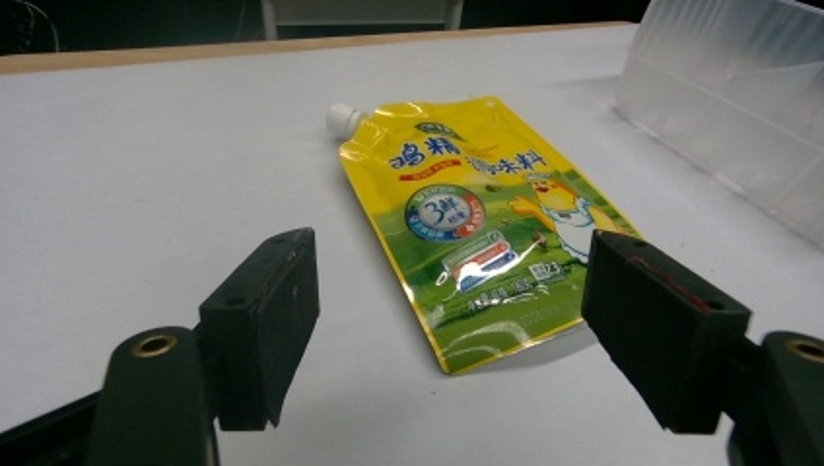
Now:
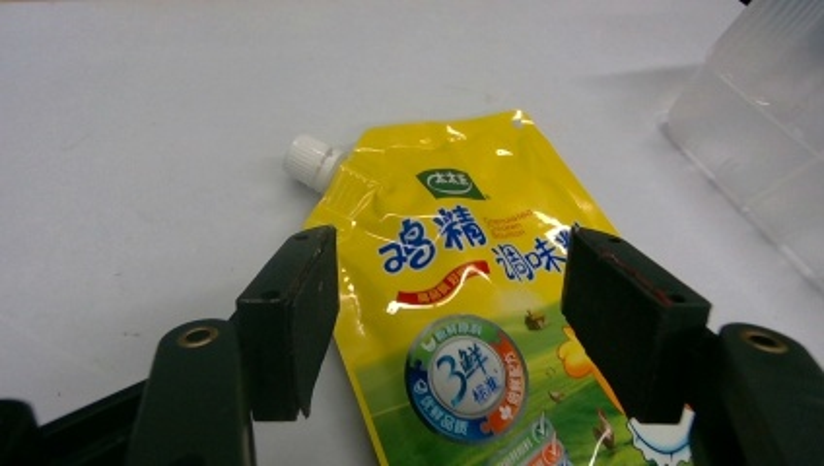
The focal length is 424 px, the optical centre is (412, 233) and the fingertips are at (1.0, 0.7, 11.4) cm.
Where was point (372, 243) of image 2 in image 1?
[383, 157]
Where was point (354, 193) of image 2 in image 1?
[372, 133]
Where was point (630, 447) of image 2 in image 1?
[559, 249]
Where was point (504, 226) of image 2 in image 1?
[477, 152]
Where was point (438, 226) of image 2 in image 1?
[427, 145]
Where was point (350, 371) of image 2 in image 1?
[370, 216]
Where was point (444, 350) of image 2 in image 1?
[429, 200]
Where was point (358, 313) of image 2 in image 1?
[374, 190]
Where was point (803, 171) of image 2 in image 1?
[708, 108]
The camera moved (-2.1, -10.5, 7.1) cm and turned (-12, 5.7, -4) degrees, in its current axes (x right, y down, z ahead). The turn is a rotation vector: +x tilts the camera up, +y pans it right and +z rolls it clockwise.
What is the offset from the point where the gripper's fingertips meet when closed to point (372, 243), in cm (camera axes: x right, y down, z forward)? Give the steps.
Same point in image 1: (383, 157)
Lens distortion: small
Without the rotation = (383, 157) rotated by (12, -5.7, 4) degrees = (346, 55)
Shift in y = 55 − 243 = -188 px
Pixels from centre = 55 − 233 = -178 px
Depth = (focal length × move down − pixels from centre × move ahead) ÷ shift = (424 × (-10.5) − (-178) × 7.1) ÷ (-188) = (-4452 − (-1263.8)) ÷ (-188) = -3188.2 ÷ (-188) = 17.0 cm
Right of the camera = (x − centre x) × depth ÷ focal length = (372 − 412) × 17.0 ÷ 424 = -1.6 cm
Down from the camera = (y − centre y) × depth ÷ focal length = (243 − 233) × 17.0 ÷ 424 = 0.4 cm
Offset = (right, down, depth) − fingertips = (-1.6, 0.4, 17.0) − (1.0, 0.7, 11.4) = (-2.6, -0.3, 5.6) cm
Would the fingertips close on that exact spot? no
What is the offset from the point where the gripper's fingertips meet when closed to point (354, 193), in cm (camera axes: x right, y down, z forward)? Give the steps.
Same point in image 1: (372, 133)
Lens distortion: small
Without the rotation = (372, 133) rotated by (12, -5.7, 4) degrees = (335, 26)
Shift in y = 26 − 193 = -167 px
Pixels from centre = 26 − 233 = -207 px
Depth = (focal length × move down − pixels from centre × move ahead) ÷ shift = (424 × (-10.5) − (-207) × 7.1) ÷ (-167) = (-4452 − (-1469.7)) ÷ (-167) = -2982.3 ÷ (-167) = 17.9 cm
Right of the camera = (x − centre x) × depth ÷ focal length = (354 − 412) × 17.9 ÷ 424 = -2.4 cm
Down from the camera = (y − centre y) × depth ÷ focal length = (193 − 233) × 17.9 ÷ 424 = -1.7 cm
Offset = (right, down, depth) − fingertips = (-2.4, -1.7, 17.9) − (1.0, 0.7, 11.4) = (-3.4, -2.4, 6.5) cm
Would the fingertips close on that exact spot? no
